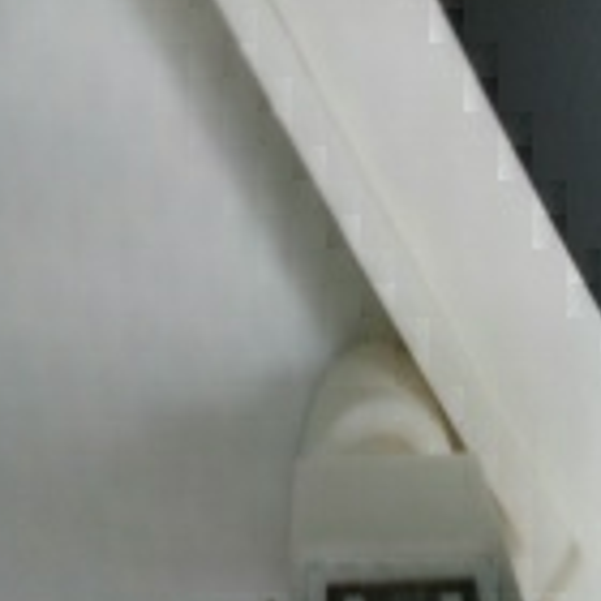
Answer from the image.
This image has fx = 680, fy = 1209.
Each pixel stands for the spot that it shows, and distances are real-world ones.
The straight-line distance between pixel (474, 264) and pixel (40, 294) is 8.8 cm.
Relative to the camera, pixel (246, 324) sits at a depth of 14.3 cm.
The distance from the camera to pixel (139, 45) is 13.9 cm.
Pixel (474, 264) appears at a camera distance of 11.4 cm.
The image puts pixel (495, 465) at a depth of 11.8 cm.
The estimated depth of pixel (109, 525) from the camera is 15.0 cm.
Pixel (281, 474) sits 14.6 cm from the camera.
